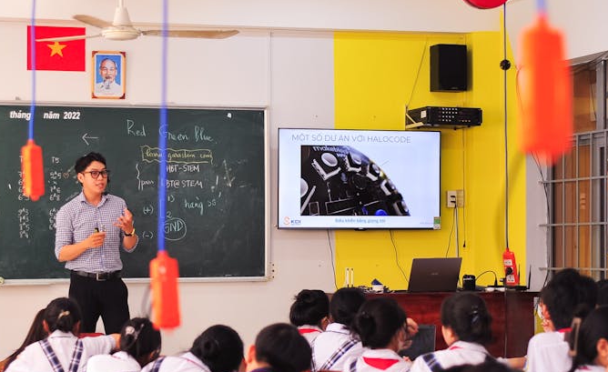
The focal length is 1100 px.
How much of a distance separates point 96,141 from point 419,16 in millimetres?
2631

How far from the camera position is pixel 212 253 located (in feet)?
26.8

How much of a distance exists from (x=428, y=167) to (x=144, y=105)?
2.23 m

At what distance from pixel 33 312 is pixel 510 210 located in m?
3.68

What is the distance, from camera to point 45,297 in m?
7.83

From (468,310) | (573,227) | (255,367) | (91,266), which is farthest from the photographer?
(573,227)

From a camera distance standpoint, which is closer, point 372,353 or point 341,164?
point 372,353

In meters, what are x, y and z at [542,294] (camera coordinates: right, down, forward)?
(1.11, 0.51, 5.18)

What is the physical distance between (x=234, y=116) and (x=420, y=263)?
1839 mm

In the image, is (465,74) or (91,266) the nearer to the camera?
(91,266)

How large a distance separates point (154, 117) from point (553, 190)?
3.08 m

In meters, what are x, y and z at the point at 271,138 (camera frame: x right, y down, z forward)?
(-0.25, -0.36, 8.33)

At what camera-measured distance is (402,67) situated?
8.65 metres

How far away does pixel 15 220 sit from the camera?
779 cm

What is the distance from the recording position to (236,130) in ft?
27.2

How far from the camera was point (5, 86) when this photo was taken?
783 centimetres

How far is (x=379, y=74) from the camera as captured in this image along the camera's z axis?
8.60m

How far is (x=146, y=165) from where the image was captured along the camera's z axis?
8073 millimetres

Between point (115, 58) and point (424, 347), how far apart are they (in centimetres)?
318

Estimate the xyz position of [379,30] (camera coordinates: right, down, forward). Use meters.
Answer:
(0.57, -1.18, 8.43)

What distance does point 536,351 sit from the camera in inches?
190

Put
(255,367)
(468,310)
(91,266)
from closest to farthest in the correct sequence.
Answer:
1. (255,367)
2. (468,310)
3. (91,266)
